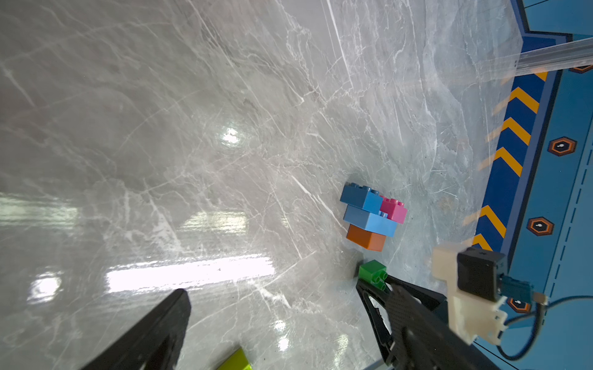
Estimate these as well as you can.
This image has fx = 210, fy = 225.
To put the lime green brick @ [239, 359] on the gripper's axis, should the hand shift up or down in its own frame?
Down.
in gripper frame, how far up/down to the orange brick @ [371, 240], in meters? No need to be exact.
0.08 m down.
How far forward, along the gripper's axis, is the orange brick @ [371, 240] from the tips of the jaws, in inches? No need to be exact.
5 in.
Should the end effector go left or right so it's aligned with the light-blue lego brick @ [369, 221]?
Right.
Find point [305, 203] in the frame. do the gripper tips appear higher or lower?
Lower.
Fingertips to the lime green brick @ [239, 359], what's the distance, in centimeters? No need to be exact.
15 cm.
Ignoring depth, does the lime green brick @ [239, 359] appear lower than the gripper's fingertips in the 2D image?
Yes.
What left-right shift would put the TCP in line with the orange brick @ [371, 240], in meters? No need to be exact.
0.09 m right.
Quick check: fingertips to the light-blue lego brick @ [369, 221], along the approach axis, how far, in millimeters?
123 mm.
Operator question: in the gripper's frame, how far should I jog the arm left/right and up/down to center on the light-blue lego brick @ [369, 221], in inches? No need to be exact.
3 in right; 2 in down.
